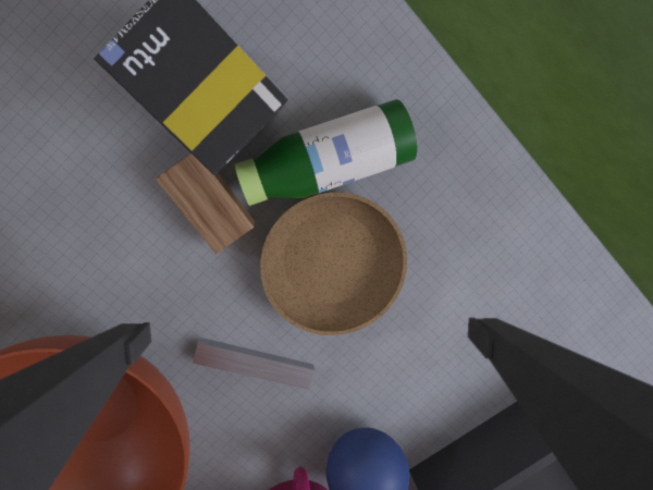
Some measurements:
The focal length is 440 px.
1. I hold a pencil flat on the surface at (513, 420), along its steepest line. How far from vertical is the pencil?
approx. 0 deg
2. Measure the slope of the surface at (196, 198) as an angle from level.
approx. 0 deg
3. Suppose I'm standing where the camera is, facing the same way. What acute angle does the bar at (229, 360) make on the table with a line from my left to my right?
approx. 18 deg
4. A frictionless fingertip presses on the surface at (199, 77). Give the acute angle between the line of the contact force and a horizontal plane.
approx. 90 deg
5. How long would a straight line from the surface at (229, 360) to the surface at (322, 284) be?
approx. 3.7 inches
